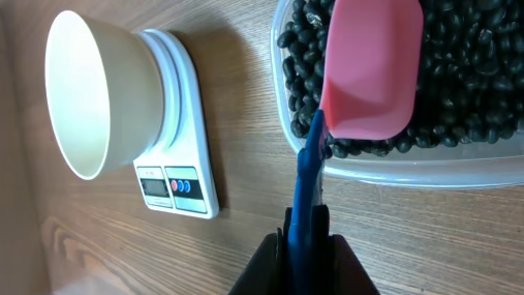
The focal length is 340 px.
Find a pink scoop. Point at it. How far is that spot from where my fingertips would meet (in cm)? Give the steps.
Where the fingertips would meet: pixel (305, 251), depth ≈ 9.5 cm
Pink scoop: pixel (375, 31), depth ≈ 13.2 cm
Ahead = object depth - fingertip depth = 13.2 - 9.5 = 3.7 cm
Right of the fingertips ≈ 2.7 cm
Down from the fingertips ≈ -7.3 cm
Total distance = √(ahead² + right² + down²) = √(3.7² + 2.7² + (-7.3)²) = 8.6 cm
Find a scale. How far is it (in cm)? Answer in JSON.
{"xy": [173, 165], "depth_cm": 38.4}
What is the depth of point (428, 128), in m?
0.175
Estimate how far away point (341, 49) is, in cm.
13.5
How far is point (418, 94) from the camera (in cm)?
17.6
